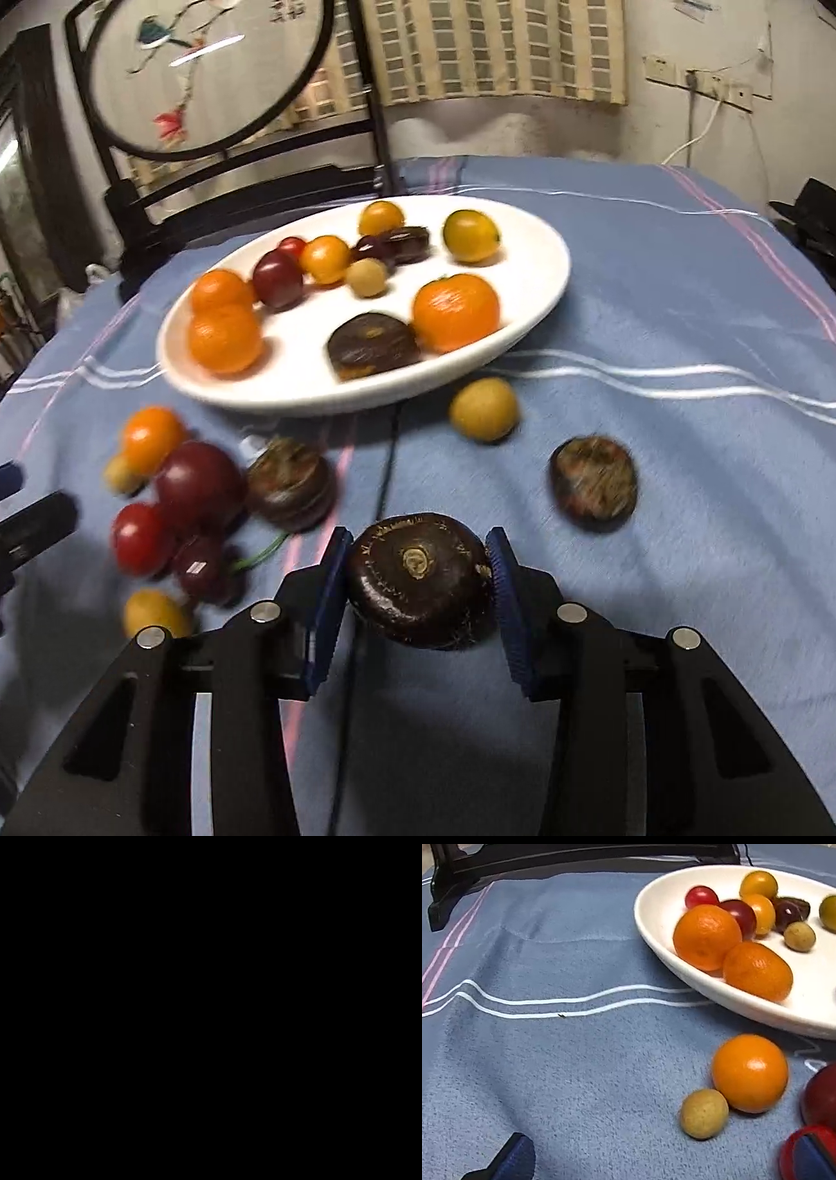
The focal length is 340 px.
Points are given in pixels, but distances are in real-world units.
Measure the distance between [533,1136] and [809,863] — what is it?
1.790 ft

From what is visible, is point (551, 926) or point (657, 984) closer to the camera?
point (657, 984)

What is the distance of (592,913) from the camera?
31.8 cm

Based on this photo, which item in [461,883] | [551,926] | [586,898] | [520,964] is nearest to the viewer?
[520,964]

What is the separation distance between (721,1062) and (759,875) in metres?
0.23

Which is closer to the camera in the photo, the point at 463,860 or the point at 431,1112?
the point at 431,1112

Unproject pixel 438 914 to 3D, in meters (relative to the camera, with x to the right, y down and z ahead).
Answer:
(-0.213, -0.112, 0.325)

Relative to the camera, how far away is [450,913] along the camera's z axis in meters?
0.34

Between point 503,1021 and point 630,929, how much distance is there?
13.9 centimetres

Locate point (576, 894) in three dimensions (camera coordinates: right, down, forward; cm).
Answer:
(-5.8, -12.7, 34.9)

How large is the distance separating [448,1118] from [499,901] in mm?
266

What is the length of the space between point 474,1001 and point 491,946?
6.4cm

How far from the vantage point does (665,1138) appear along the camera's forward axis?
0.501 feet

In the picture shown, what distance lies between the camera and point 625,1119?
0.16m

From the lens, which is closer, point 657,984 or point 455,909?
point 657,984

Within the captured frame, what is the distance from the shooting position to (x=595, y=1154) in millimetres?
147

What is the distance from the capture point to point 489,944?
261 millimetres

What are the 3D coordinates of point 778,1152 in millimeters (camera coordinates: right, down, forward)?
(71, 67, 141)

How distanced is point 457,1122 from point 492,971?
0.13 metres

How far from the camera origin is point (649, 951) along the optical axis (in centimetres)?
26.1

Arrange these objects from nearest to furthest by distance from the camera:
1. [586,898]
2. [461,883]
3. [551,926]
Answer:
1. [551,926]
2. [586,898]
3. [461,883]

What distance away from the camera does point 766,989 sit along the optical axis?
0.585ft

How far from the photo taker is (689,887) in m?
0.31
